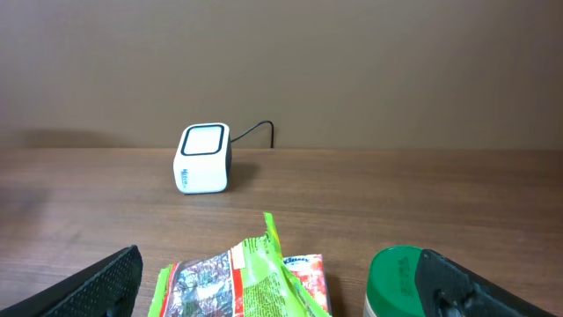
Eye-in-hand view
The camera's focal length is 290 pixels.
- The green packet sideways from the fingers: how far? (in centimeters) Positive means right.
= -3.8
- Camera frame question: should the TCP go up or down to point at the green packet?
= down
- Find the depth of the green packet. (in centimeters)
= 27.0
